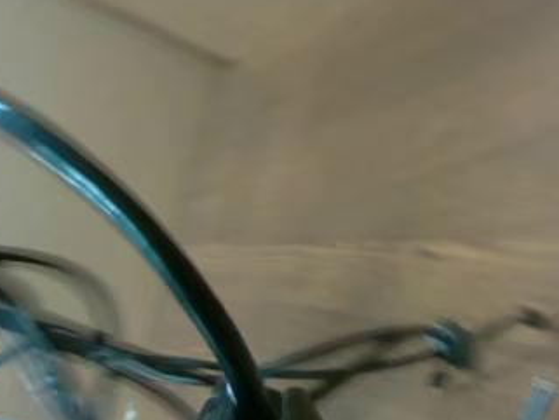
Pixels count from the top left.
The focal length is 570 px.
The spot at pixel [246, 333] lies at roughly 29.2 in from the camera.
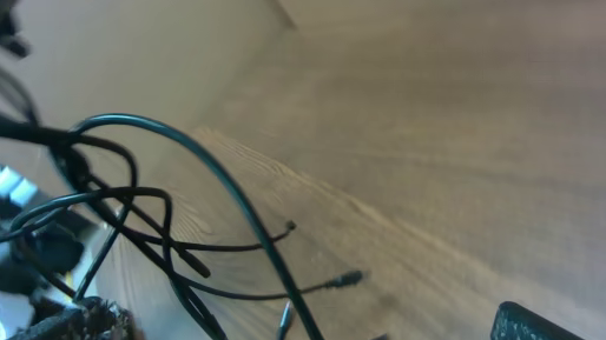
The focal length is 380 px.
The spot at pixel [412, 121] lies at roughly 20.6 in from the camera.
